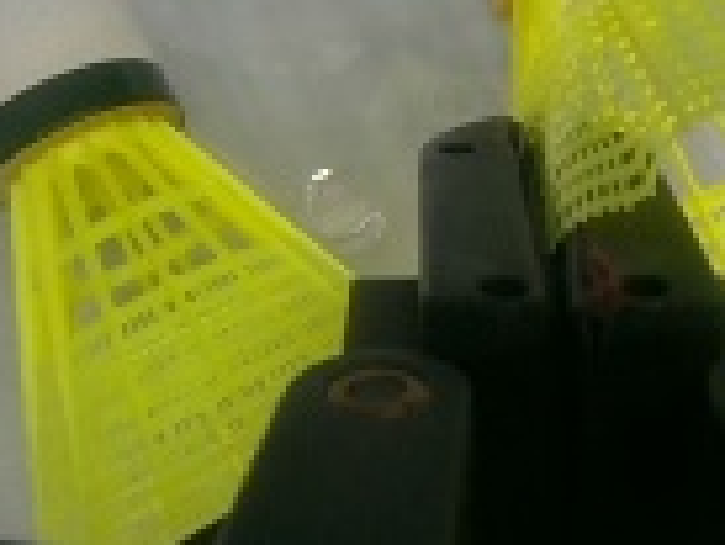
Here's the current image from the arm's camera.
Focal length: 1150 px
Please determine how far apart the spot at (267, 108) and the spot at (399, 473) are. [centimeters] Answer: Roughly 10.6 cm
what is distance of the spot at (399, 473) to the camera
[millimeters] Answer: Roughly 70 mm
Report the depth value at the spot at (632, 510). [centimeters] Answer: Roughly 8.5 cm
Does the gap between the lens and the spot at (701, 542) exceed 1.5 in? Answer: Yes
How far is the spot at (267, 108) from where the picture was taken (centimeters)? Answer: Roughly 16.9 cm
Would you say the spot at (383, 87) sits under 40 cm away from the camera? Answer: Yes
